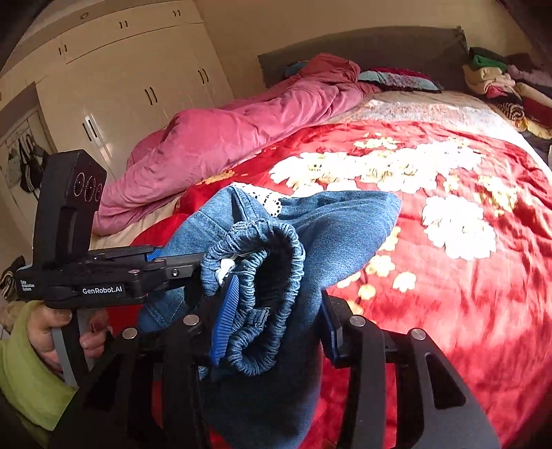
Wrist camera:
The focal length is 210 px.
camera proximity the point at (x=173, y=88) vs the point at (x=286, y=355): point at (x=286, y=355)
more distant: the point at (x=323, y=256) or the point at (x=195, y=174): point at (x=195, y=174)
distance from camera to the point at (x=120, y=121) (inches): 61
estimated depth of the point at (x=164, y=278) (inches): 5
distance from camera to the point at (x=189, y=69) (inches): 76
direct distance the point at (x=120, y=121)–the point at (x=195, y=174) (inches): 77
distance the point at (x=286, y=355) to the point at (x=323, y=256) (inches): 2
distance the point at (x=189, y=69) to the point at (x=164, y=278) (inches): 113
